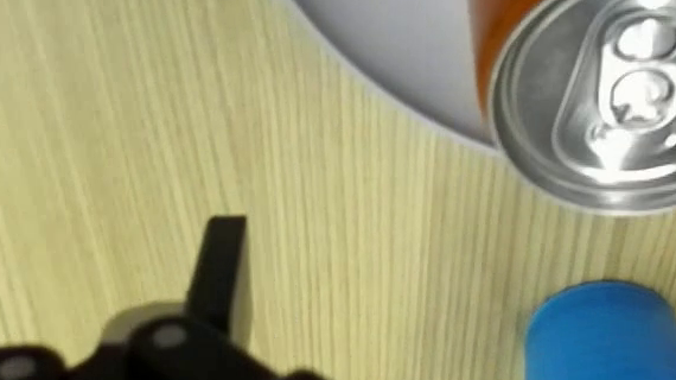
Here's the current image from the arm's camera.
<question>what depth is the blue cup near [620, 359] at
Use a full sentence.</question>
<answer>The camera sees the blue cup near [620, 359] at a depth of 28.8 centimetres.</answer>
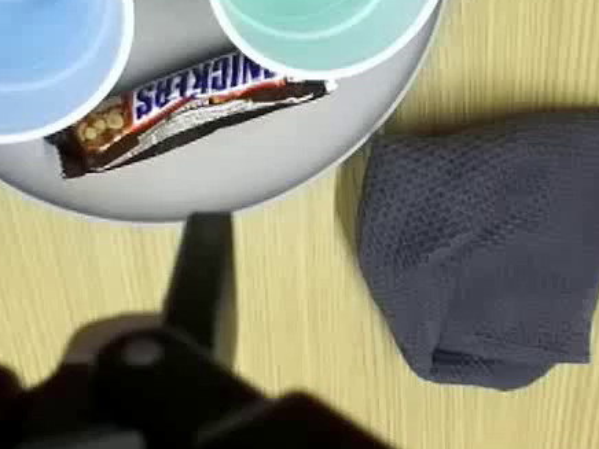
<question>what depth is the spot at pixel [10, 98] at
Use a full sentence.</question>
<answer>The camera sees the spot at pixel [10, 98] at a depth of 37.2 centimetres.</answer>
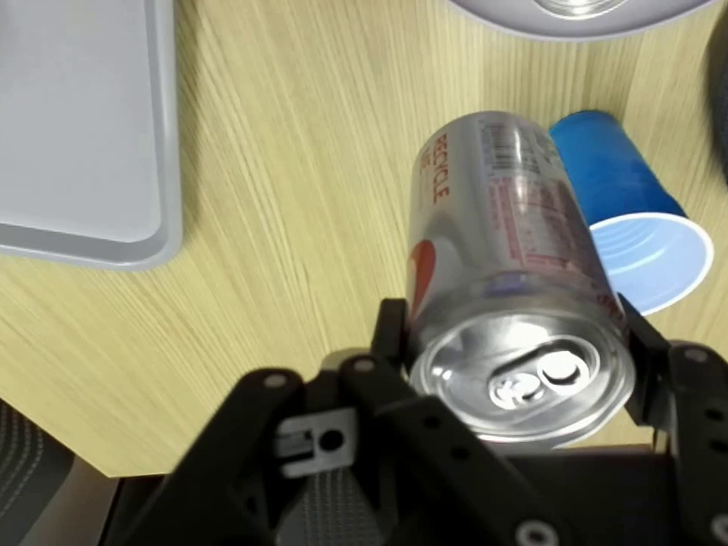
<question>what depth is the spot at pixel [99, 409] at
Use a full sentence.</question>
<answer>The camera sees the spot at pixel [99, 409] at a depth of 69.3 centimetres.</answer>
